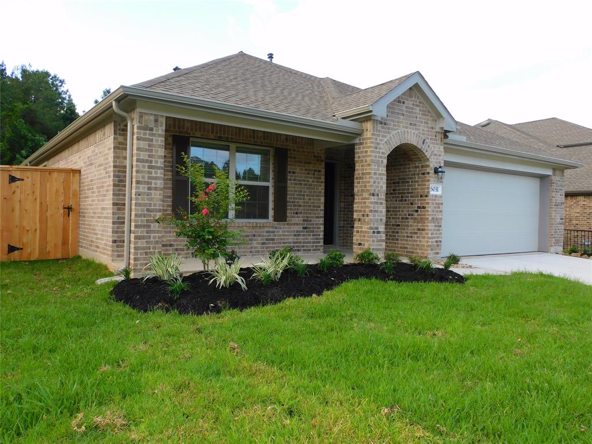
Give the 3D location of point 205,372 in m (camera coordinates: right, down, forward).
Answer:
(-0.70, 1.16, 3.20)

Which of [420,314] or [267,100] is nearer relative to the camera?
[420,314]

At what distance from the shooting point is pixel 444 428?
2.50 metres

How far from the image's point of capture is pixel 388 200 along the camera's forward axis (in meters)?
10.1

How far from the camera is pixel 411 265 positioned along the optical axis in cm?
750

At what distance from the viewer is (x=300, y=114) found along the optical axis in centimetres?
792

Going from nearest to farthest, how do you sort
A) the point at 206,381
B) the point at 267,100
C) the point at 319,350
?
the point at 206,381, the point at 319,350, the point at 267,100

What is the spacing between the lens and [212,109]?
6.75 m

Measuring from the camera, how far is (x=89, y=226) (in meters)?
8.92

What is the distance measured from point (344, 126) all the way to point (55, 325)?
19.5ft

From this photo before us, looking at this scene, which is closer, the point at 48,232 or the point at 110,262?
the point at 110,262

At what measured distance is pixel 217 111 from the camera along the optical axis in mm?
6816

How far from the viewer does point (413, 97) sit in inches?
342

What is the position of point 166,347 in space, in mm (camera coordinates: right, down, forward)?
(-1173, 1142, 3740)

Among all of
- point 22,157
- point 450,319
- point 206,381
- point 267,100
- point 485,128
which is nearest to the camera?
point 206,381

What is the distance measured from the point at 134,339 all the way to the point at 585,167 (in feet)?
68.5

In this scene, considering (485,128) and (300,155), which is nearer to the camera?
(300,155)

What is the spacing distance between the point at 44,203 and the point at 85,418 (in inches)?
314

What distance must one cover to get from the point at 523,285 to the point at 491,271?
1715 millimetres

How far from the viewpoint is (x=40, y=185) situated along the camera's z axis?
9023 millimetres

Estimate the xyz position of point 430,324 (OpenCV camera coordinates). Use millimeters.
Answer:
(1463, 1112, 4465)

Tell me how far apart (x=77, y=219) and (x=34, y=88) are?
29370 mm

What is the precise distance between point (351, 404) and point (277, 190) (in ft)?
21.2
